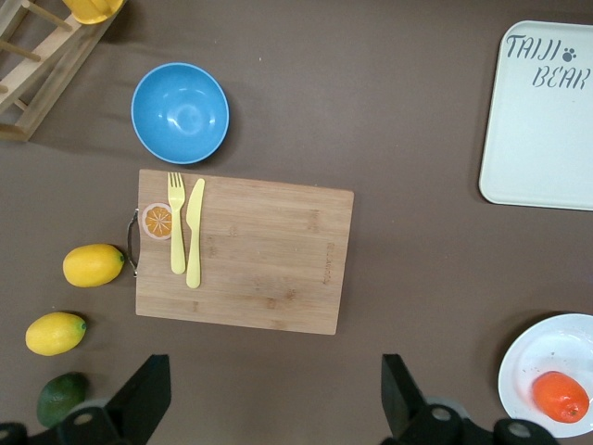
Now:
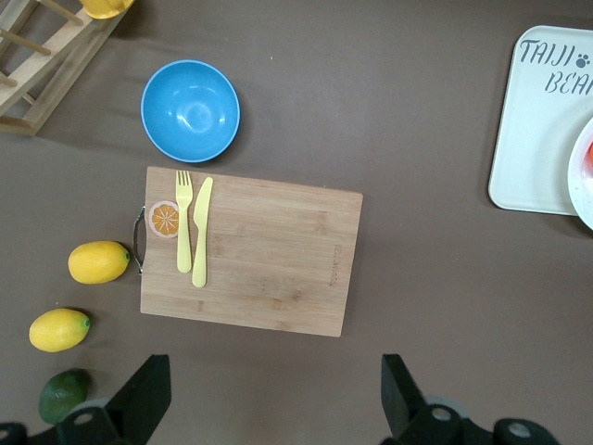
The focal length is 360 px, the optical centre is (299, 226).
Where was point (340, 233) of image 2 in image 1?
[332, 231]
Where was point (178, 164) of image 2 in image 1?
[169, 166]
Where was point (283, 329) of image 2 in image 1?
[278, 328]
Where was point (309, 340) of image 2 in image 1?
[305, 339]
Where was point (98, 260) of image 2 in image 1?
[93, 264]
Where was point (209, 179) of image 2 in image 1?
[201, 180]
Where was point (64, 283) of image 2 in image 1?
[59, 287]
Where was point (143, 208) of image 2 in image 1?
[136, 210]
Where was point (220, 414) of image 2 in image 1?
[218, 415]
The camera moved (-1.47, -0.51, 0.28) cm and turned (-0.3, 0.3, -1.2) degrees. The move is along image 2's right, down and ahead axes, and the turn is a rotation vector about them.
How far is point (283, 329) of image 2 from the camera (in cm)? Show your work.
Same point in image 1: (278, 328)
Lens distortion: small
Without the rotation = (278, 328) rotated by (0.3, -0.3, 1.2) degrees = (274, 326)
Shift in x = 274 - 283 = -9 px, too small to triangulate
Estimated depth ≈ 58.8 cm
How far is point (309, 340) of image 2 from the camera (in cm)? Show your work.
Same point in image 1: (305, 339)
Lens distortion: small
Without the rotation = (305, 339) rotated by (0.3, -0.3, 1.2) degrees = (301, 337)
Shift in x = 301 - 309 = -8 px, too small to triangulate
Estimated depth ≈ 60.6 cm
